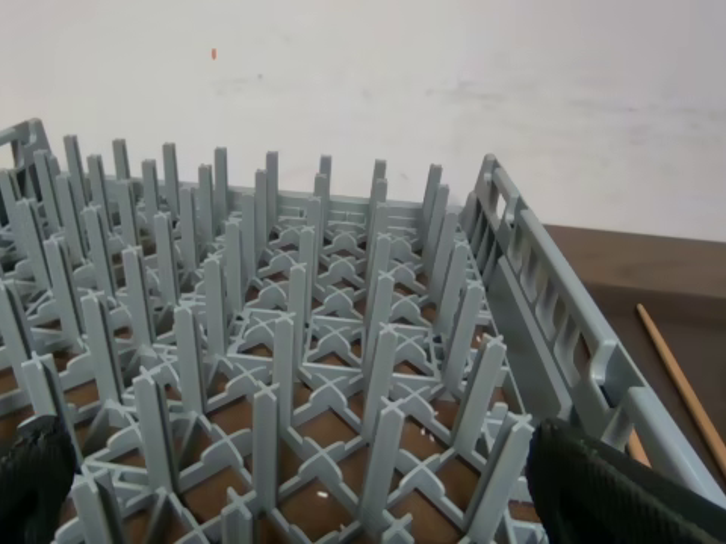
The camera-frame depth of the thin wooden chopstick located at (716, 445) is 301 mm.
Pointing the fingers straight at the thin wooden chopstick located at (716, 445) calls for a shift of 262 mm to the right and 157 mm down.
